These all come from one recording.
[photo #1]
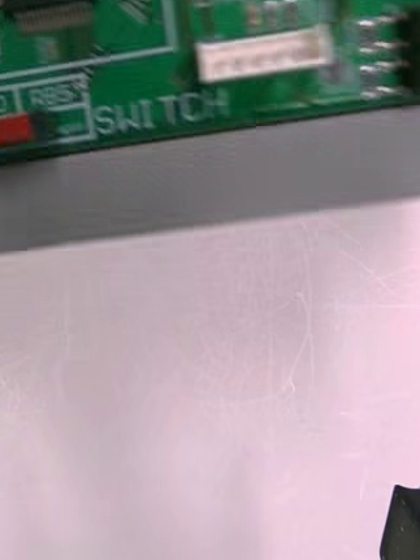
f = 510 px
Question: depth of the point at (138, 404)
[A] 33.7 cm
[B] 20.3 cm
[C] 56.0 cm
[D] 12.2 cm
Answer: B

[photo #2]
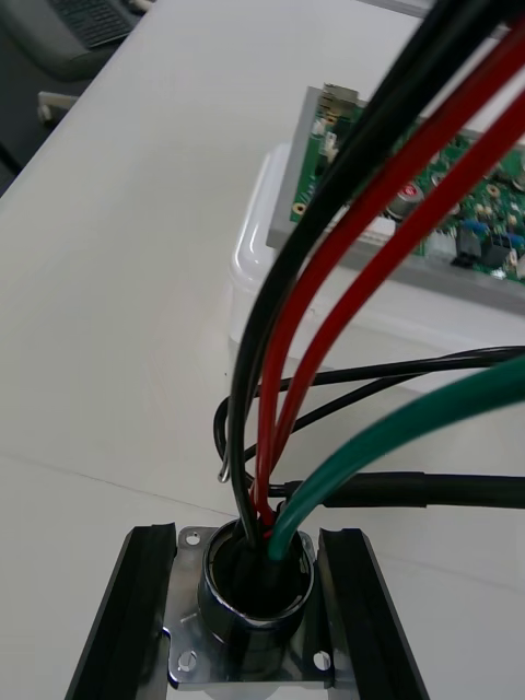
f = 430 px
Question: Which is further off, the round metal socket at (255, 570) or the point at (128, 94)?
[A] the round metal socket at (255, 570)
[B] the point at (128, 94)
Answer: B

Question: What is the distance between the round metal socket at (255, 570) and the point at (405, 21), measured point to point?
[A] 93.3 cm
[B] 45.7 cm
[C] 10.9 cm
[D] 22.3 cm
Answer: A

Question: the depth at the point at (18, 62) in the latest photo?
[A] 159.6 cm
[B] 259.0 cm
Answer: A

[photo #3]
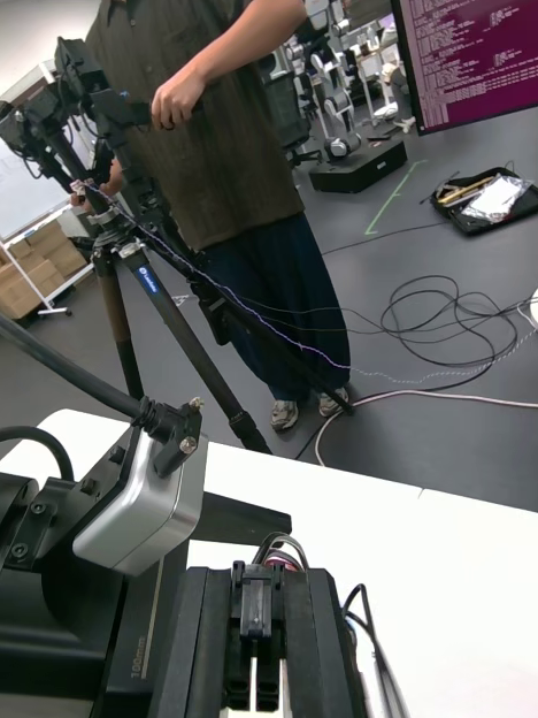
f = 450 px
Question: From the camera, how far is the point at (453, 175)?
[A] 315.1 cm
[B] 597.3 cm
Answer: A

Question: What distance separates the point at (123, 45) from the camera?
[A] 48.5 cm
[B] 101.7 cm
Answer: B

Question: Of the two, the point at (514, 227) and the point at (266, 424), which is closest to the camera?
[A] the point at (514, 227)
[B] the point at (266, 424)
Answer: B

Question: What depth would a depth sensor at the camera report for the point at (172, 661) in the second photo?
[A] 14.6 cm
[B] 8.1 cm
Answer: B

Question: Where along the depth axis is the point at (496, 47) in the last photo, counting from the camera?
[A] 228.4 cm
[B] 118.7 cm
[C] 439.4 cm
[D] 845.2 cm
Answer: B

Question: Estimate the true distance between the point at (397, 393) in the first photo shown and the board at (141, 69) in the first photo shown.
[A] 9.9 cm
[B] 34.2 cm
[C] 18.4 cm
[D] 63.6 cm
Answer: C

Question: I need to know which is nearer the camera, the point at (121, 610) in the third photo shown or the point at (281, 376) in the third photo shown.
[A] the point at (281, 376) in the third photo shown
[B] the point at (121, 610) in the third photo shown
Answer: B

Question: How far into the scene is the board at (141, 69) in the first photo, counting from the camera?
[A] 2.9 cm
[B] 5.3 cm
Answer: B

